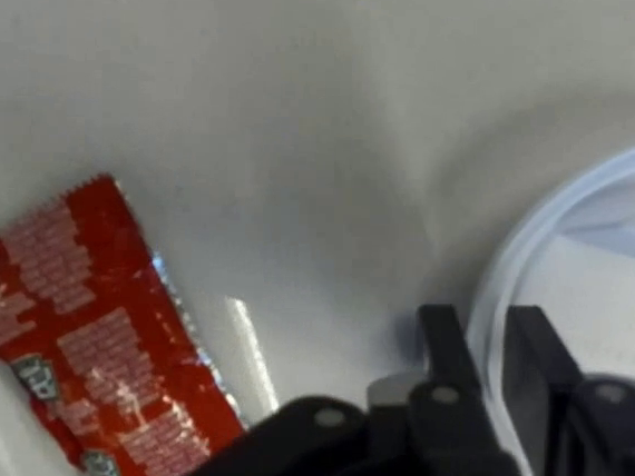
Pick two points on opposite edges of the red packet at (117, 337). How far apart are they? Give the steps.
Actual span ≈ 3.2 cm
Edges: (24, 390), (179, 303)
Span in the image = √((179 - 24)² + (390 - 303)²) = 178 px
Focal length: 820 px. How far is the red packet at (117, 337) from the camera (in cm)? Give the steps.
Distance from the camera = focal length · actual span / span in the image = 820 · 3.2 / 178 = 14.7 cm
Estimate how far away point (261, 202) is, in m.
0.158
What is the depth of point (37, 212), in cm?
14.6
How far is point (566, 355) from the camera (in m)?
0.144
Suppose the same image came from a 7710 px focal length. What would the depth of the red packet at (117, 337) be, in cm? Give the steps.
Distance from the camera = focal length · actual span / span in the image = 7710 · 3.2 / 178 = 138.6 cm
